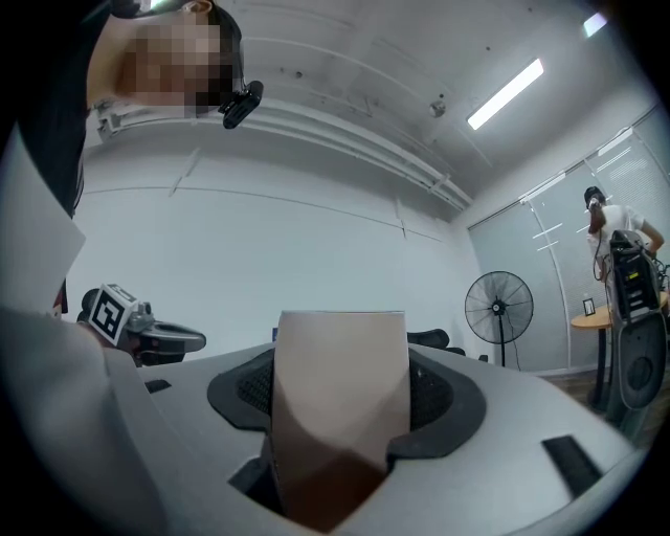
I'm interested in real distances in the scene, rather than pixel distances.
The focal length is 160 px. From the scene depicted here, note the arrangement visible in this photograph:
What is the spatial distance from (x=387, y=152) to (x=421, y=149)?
76.9cm

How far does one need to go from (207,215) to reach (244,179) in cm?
49.4

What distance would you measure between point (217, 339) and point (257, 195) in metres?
1.206

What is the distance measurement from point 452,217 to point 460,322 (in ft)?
6.256

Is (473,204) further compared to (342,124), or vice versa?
(473,204)

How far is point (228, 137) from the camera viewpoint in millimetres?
1313

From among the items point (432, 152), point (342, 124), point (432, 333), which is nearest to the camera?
point (432, 333)

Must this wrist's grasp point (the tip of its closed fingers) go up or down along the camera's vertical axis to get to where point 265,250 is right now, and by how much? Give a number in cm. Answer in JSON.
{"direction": "up", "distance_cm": 17.7}

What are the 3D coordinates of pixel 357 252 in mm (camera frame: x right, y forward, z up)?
(173, 1505, 133)

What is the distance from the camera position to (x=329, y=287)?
1283 mm

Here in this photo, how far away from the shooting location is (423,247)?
78.51 inches

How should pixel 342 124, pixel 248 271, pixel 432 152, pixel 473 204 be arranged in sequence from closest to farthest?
1. pixel 248 271
2. pixel 342 124
3. pixel 432 152
4. pixel 473 204

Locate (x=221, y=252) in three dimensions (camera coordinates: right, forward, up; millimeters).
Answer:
(-879, 1019, 103)

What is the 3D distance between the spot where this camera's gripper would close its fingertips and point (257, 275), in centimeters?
114.4

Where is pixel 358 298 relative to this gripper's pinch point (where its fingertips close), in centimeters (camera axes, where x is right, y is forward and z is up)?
(17.3, 125.3, -22.9)

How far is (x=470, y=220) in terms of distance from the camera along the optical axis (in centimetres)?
222.2

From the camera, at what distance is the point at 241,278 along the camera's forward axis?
1030mm

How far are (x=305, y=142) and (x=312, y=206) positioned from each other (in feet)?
3.622

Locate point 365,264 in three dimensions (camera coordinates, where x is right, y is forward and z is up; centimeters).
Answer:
(25.4, 150.6, 2.2)

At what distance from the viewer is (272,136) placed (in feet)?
5.148

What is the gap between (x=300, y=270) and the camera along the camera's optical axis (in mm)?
1230

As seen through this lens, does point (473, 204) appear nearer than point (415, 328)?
No

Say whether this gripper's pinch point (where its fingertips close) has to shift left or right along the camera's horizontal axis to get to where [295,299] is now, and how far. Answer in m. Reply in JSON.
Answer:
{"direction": "left", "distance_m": 0.319}

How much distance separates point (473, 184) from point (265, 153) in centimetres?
326.6

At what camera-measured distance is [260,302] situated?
103.8 cm

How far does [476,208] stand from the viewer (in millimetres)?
2108

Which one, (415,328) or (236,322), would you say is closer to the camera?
(236,322)
